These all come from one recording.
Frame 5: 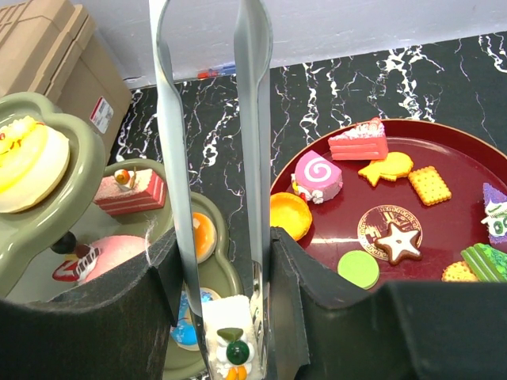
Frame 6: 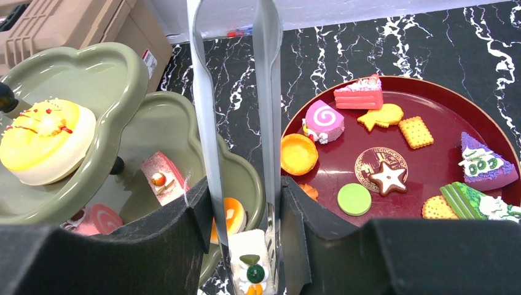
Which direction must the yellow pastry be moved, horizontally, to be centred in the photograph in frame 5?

Right

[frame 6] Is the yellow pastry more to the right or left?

Left

